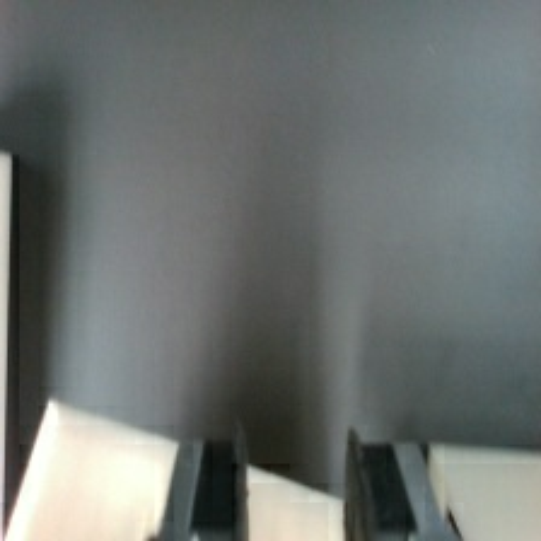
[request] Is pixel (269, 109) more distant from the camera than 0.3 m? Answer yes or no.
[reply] No.
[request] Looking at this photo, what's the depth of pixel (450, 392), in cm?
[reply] Approximately 17.1 cm.
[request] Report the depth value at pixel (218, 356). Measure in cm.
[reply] Approximately 16.7 cm.
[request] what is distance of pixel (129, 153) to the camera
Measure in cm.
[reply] Approximately 15.3 cm.
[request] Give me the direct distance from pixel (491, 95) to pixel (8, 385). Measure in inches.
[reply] Approximately 8.4 in.
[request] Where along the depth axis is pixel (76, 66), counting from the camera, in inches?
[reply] Approximately 5.8 in.
